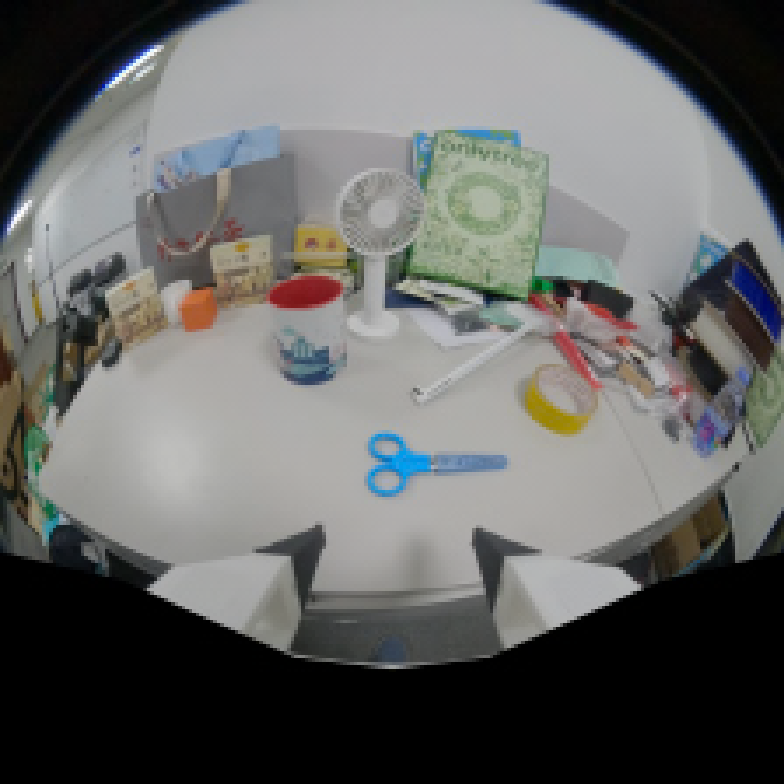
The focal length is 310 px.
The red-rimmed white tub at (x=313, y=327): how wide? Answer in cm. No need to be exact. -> Probably around 7 centimetres.
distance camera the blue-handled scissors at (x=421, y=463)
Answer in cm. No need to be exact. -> It's about 26 centimetres away.
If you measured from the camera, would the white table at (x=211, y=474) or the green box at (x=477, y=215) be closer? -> The white table, by the look of it.
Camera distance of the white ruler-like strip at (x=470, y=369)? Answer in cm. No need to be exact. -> Looks like 34 centimetres.
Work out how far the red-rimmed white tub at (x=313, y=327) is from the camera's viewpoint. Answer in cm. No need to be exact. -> Approximately 28 centimetres.
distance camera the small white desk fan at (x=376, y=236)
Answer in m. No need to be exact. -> The small white desk fan at (x=376, y=236) sits about 0.31 metres away.
